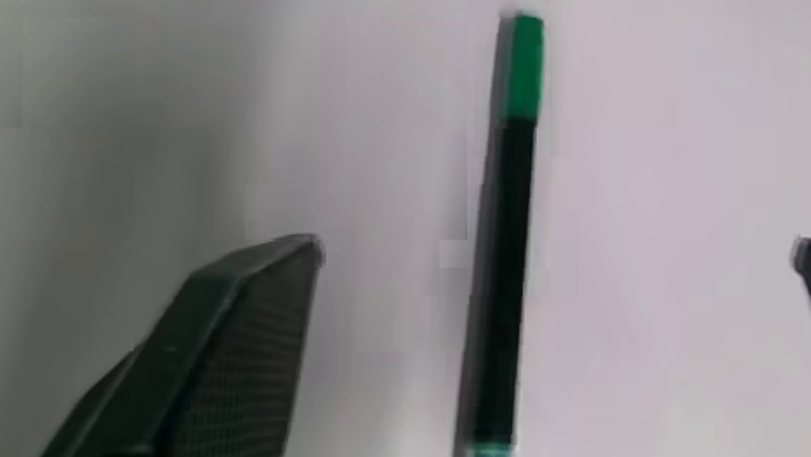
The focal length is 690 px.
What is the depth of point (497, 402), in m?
0.154
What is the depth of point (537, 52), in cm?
19.3
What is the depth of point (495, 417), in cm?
15.2
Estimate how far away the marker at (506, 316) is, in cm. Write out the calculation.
Actual size ≈ 1.0 cm
Edges: (481, 315), (522, 318)
Size in the image = sqrt((522 - 481)^2 + (318 - 315)^2) = 41 px
Distance = focal length * actual size / size in the image = 690 * 1.0 / 41 = 16.8 cm
